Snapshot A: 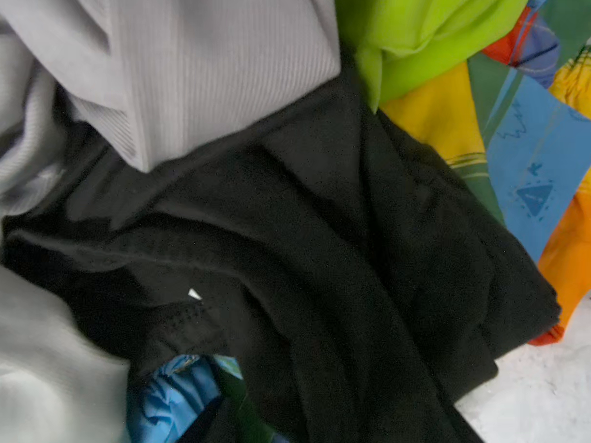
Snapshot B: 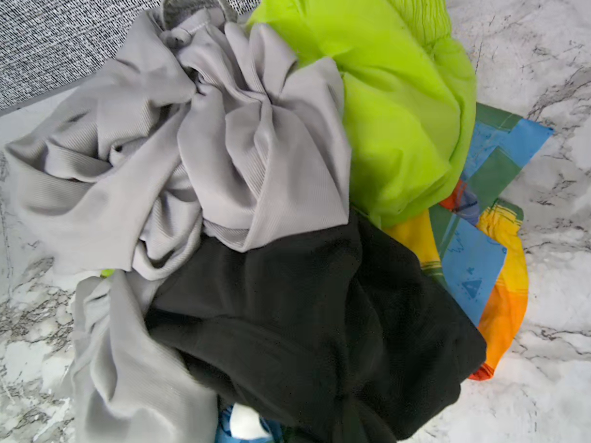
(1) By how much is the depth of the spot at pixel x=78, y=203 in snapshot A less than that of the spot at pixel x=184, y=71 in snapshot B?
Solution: 94 mm
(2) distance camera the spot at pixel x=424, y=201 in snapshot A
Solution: 104 mm
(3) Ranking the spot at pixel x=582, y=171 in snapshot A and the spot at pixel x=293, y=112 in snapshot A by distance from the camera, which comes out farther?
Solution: the spot at pixel x=582, y=171 in snapshot A
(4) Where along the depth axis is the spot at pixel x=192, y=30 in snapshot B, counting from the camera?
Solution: 249 mm
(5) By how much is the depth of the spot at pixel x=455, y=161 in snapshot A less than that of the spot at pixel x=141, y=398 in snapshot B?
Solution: 71 mm
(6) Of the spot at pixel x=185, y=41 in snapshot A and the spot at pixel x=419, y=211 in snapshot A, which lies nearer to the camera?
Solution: the spot at pixel x=185, y=41 in snapshot A
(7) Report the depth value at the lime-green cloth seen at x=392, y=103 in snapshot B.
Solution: 177 mm
